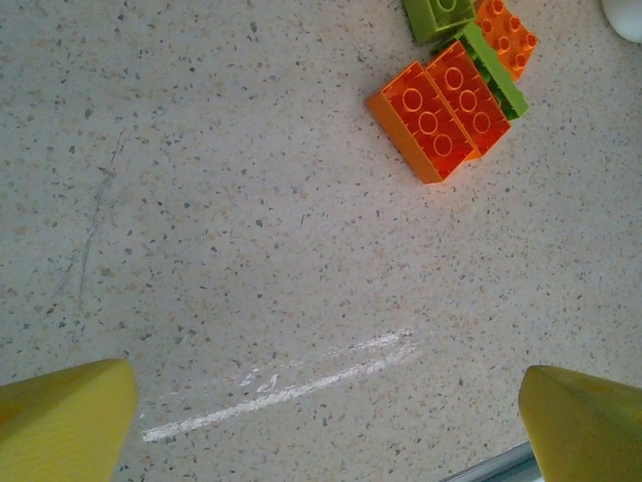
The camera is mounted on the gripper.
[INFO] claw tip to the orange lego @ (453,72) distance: 20.7 cm.
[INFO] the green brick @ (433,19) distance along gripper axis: 18.9 cm.
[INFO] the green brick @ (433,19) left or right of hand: Right.
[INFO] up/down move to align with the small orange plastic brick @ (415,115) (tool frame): 3.5 cm up.
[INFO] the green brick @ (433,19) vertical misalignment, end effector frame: 8.5 cm up.
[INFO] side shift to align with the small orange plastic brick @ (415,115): 5.0 cm to the right.
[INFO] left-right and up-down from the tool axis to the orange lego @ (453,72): 7.4 cm to the right / 5.7 cm up.
